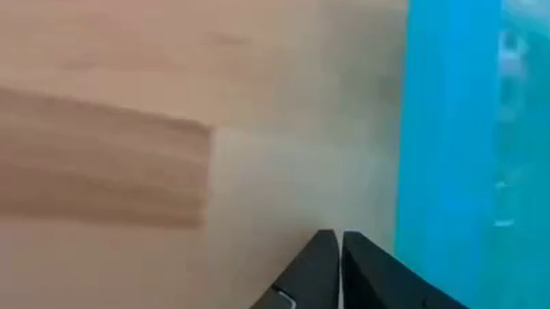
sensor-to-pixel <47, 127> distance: 3.6 inches
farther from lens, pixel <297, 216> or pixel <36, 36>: pixel <297, 216>
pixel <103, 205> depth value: 3.8 inches
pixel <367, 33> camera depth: 5.3 inches
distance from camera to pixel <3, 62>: 3.5 inches
